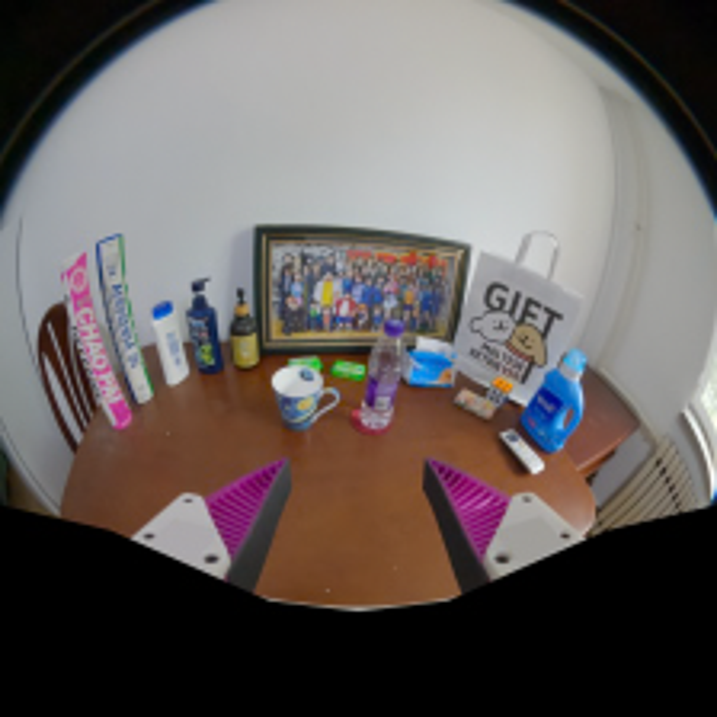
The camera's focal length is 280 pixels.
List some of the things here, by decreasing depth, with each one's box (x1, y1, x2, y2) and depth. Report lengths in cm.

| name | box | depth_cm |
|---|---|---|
| framed group photo | [253, 224, 471, 352] | 71.0 |
| small green box | [330, 362, 365, 381] | 69.7 |
| blue tissue pack | [403, 339, 458, 387] | 68.9 |
| white gift bag | [455, 230, 583, 403] | 61.7 |
| dark blue pump bottle | [186, 278, 224, 375] | 55.7 |
| white blue mug | [272, 365, 339, 432] | 54.8 |
| white remote control | [499, 429, 544, 474] | 54.7 |
| blue detergent bottle | [522, 349, 586, 451] | 51.1 |
| purple plastic bottle | [362, 320, 403, 429] | 47.2 |

